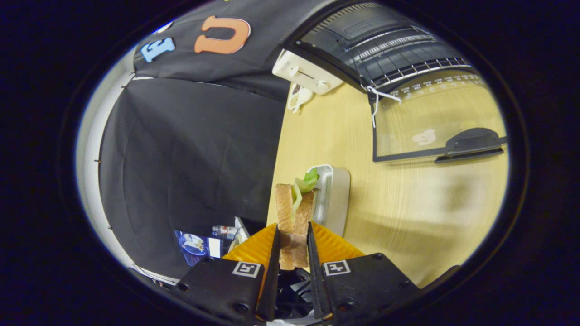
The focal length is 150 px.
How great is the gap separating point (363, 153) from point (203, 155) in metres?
0.811

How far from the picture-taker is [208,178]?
2.484ft

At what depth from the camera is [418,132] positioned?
0.146 metres

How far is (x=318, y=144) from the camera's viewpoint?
14.11 inches

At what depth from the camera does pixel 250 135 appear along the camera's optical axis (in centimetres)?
82.8

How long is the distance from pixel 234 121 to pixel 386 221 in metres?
0.876

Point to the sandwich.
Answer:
[293, 213]

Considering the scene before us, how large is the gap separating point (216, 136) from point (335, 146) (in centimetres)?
71.3

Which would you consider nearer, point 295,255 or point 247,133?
point 295,255

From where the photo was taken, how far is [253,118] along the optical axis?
0.824 m

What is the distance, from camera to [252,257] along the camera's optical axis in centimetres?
7.6

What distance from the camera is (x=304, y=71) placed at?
253 mm

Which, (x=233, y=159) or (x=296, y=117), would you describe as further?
(x=233, y=159)

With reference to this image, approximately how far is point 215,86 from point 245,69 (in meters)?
0.253

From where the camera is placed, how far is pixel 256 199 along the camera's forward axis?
0.880m

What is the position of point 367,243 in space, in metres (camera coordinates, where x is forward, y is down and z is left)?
(0.190, 0.138, -0.119)

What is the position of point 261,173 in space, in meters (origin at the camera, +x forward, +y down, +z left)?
(0.876, 0.029, 0.196)

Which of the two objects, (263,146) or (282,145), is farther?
(263,146)
